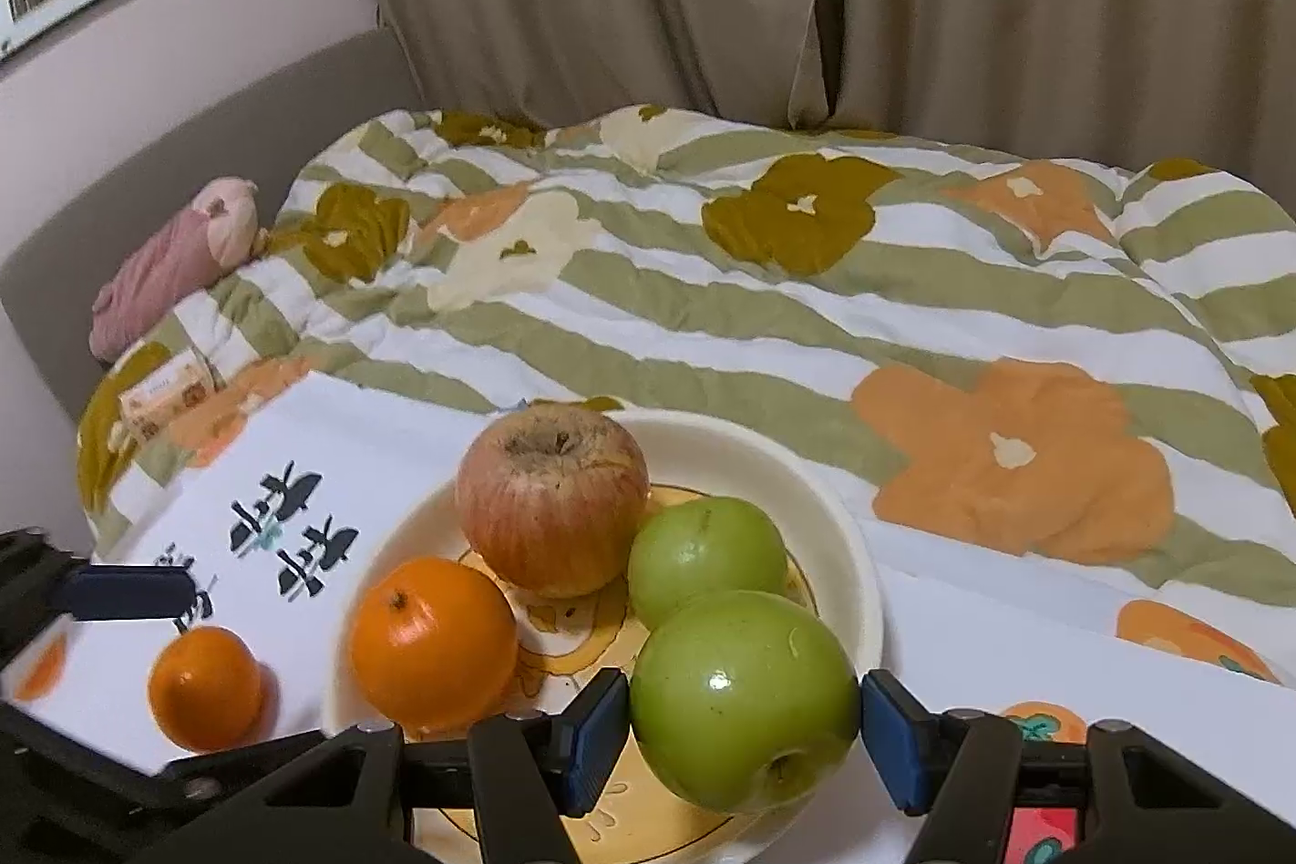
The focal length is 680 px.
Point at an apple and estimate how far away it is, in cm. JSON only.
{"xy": [741, 694], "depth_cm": 12.1}
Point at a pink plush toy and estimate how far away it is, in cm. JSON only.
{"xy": [205, 242], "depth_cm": 78.3}
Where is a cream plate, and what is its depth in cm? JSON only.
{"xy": [640, 822], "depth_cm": 19.6}
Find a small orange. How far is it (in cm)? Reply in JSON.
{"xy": [433, 633], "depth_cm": 19.8}
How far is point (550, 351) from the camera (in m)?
0.719
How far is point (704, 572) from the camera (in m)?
0.204
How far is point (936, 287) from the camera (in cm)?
63.8
